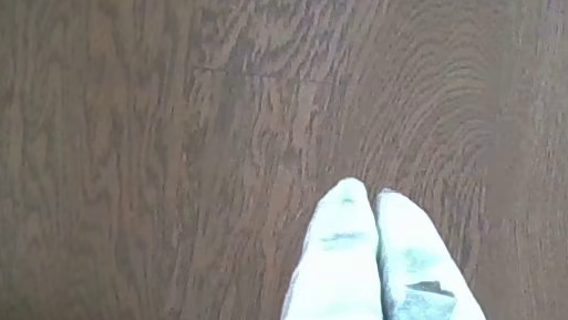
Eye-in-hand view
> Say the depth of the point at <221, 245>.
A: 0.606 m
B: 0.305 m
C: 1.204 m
A
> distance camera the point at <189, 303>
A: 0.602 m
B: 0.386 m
A
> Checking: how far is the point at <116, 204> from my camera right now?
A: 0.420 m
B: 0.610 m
B
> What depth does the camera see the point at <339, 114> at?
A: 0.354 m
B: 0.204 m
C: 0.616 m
C
